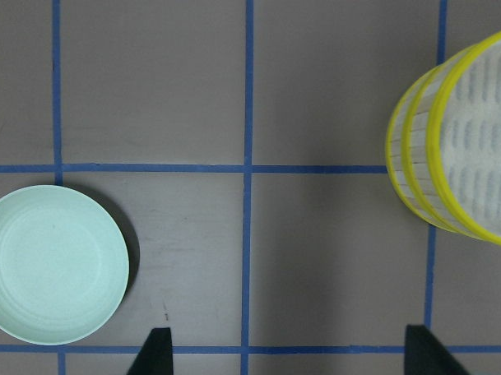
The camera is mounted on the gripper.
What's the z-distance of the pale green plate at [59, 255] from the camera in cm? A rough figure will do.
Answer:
49
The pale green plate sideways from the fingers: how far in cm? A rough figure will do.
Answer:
27 to the left
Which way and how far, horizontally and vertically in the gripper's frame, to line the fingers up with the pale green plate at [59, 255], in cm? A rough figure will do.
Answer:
27 to the left, 5 down
